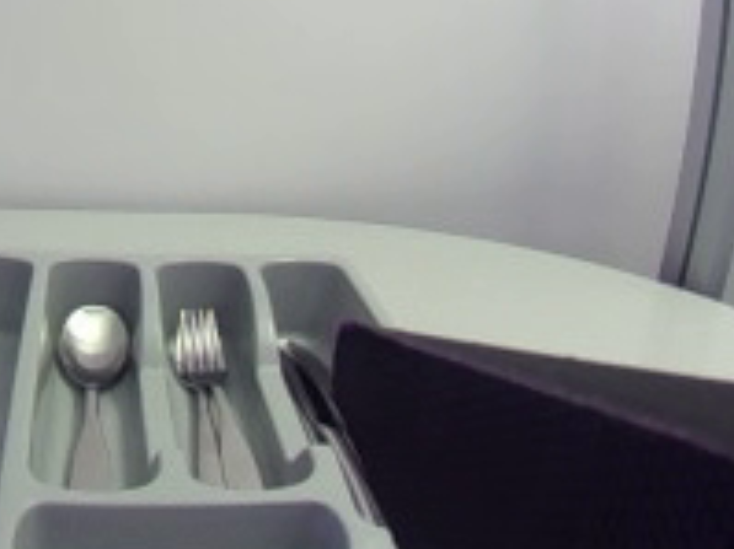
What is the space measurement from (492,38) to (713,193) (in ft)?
0.938

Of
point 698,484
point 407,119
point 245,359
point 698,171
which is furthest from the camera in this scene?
point 407,119

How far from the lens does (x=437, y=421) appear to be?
8.7cm

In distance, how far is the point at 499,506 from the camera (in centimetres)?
7.7

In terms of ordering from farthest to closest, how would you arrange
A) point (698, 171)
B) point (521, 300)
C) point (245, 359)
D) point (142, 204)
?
point (142, 204), point (698, 171), point (521, 300), point (245, 359)

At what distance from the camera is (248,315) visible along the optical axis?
1.623ft

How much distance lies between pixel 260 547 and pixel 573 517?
0.937 ft

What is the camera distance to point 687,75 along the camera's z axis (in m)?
0.957

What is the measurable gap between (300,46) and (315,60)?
0.069ft

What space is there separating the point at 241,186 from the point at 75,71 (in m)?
0.199

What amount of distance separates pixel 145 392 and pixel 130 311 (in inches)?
3.53

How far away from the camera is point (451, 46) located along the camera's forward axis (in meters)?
0.839

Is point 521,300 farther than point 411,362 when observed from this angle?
Yes

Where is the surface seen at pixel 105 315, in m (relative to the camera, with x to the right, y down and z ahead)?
(-0.158, 0.026, 0.496)

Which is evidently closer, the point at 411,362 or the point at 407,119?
the point at 411,362

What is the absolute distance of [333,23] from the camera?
788 mm

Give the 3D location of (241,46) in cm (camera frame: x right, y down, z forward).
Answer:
(-11.5, -21.5, 76.6)

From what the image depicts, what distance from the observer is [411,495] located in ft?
0.302

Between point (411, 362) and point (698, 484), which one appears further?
point (411, 362)

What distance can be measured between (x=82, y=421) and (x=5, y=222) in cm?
35.4

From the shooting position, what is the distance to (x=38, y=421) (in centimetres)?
39.2

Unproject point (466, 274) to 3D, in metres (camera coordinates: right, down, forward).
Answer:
(0.087, 0.002, 0.726)

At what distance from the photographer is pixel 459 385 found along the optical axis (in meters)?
0.083
